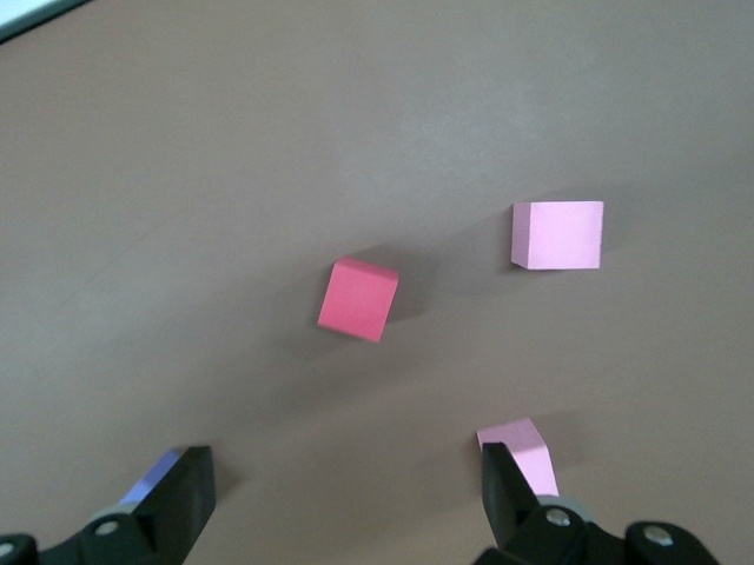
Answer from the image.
<question>If this photo were flipped upside down, would the purple block located at (520, 434) appear above the pink block located at (362, 287)?</question>
<answer>Yes</answer>
<question>From the camera's view, is it untrue that the purple block located at (520, 434) is not to the right of the pink block located at (362, 287)?</question>
<answer>Yes</answer>
<question>Suppose a hand passes sideways just in front of the lens, blocking the pink block located at (362, 287) later than the purple block located at (520, 434). From which side, right or left, did it enter?</question>
<answer>Right</answer>
